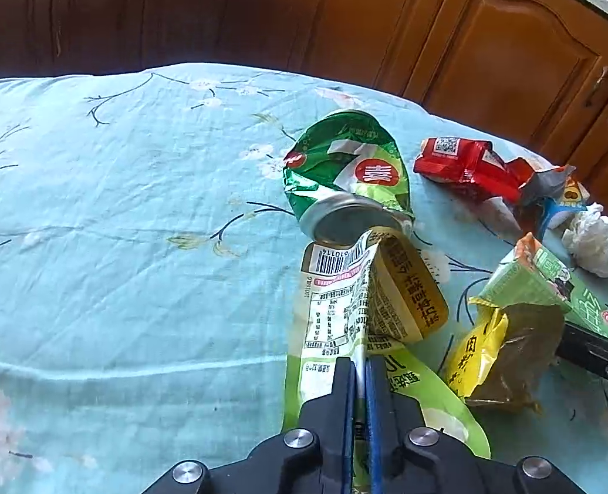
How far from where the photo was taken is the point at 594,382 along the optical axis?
166mm

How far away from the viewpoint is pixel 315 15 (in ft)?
3.148

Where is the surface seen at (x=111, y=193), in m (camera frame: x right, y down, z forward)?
(-0.118, -0.034, 0.199)

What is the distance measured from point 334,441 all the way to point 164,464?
0.079m

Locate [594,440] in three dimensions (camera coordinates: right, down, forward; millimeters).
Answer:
(164, 111, 137)

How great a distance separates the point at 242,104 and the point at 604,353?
30.5cm

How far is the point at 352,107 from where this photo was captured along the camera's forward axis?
0.327 meters

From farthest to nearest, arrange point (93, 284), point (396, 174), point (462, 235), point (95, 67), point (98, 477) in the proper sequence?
point (95, 67), point (462, 235), point (396, 174), point (93, 284), point (98, 477)

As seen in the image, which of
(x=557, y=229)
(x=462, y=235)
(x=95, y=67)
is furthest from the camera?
(x=95, y=67)

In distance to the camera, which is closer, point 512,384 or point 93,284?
point 512,384

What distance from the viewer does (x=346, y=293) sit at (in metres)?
0.134

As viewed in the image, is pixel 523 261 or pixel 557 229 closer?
pixel 523 261

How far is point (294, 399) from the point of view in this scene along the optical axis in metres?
0.126

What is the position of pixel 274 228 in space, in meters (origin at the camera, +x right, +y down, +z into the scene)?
(-0.016, -0.011, 0.204)

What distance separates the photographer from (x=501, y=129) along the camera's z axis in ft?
2.435

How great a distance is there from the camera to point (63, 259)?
162 mm

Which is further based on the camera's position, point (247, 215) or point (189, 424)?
point (247, 215)

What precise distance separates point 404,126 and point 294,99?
0.344 feet

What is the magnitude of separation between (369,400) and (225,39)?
1.526 m

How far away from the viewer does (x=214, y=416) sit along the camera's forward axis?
13.0 cm

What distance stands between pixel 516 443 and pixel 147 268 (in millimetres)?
202

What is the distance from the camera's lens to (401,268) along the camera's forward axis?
140 millimetres

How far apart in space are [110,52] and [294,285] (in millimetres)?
1306
